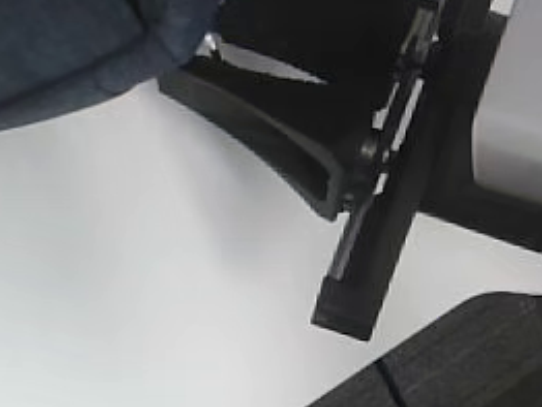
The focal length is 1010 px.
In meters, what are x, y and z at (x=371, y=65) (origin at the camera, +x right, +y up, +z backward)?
(0.029, 0.040, -0.302)

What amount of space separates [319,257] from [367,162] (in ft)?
0.50

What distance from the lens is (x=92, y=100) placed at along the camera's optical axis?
28.3 cm

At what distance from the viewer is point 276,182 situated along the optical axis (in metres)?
0.41

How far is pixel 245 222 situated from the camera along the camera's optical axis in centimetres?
40.6

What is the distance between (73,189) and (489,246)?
0.653ft

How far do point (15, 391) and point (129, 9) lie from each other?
0.17m

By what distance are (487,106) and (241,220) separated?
0.579 feet

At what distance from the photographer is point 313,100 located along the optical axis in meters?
0.29

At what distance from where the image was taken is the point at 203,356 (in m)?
0.40

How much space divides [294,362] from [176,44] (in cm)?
20.9

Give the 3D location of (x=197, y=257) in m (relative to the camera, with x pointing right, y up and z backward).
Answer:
(-0.029, -0.021, -0.396)

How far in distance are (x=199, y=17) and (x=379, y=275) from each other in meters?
0.10

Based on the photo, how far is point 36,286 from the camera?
0.36 m

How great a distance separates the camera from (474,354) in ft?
4.55

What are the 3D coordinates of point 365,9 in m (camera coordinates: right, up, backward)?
(0.028, 0.059, -0.317)

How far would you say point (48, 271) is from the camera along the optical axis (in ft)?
1.20

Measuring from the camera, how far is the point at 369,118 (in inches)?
11.03
